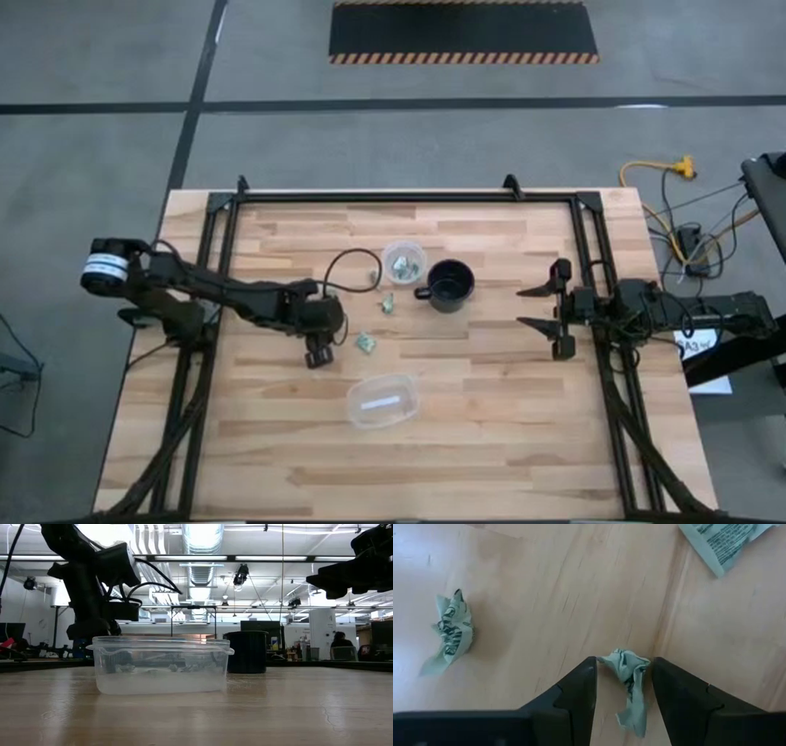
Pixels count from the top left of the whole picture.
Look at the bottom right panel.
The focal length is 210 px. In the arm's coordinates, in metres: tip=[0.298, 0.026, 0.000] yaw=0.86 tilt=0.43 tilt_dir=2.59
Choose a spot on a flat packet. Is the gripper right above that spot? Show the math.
Flat packet: pixel (733, 532)
Spot straight below the gripper: (625, 665)
Gap right in the image ≈ 0.055 m
Gap up in the image ≈ 0.068 m
Image right, in the arm's axes = (cos(yaw), sin(yaw)) = (cos(0.86), sin(0.86)) = (0.652, 0.758)
Image up, in the arm's axes = (-sin(yaw), cos(yaw)) = (-0.758, 0.652)
Move = gap right × image right + gap up × image up = 0.055 × (0.652, 0.758) + 0.068 × (-0.758, 0.652) = (-0.016, 0.086) m
Target = tip + move = (0.298, 0.026) + (-0.016, 0.086) = (0.282, 0.112) m
Distance to move = √((-0.016)² + 0.086²) = 0.087 m
Lined up (within 0.02 m)? 0.087 ≥ 0.02, so no
